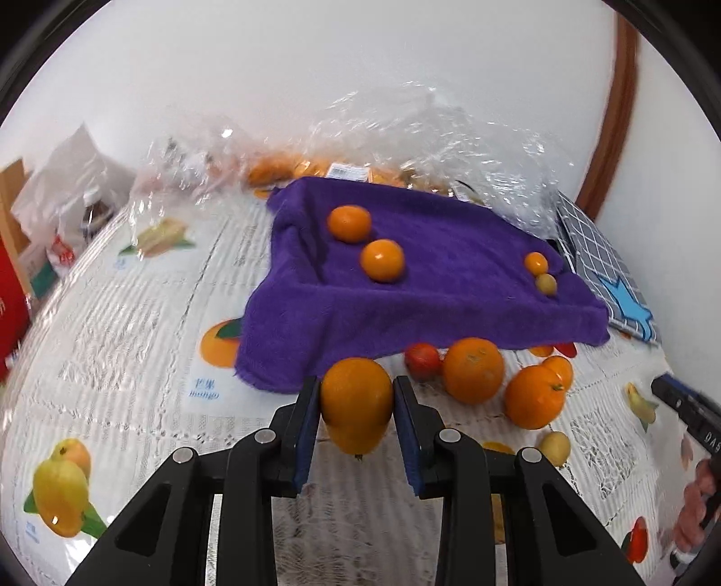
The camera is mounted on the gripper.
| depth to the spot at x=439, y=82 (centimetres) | 35.4 |
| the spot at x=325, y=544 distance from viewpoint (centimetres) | 8.8 |
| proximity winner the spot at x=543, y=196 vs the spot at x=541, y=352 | spot at x=541, y=352 |
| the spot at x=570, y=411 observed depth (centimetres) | 16.2 |
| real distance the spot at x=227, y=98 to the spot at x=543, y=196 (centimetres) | 54.7 |
